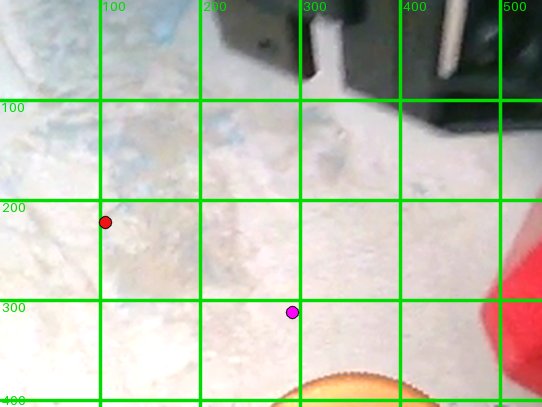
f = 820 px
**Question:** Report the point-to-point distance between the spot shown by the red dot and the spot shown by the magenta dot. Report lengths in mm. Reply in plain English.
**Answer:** The Euclidean distance from the spot shown by the red dot to the spot shown by the magenta dot measures 65 millimeters.

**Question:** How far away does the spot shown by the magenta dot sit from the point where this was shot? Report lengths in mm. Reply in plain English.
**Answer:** Relative to the camera, the spot shown by the magenta dot sits at a depth of 240 millimeters.

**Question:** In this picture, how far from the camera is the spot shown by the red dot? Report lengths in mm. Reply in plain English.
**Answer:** The spot shown by the red dot appears at a camera distance of 256 millimeters.

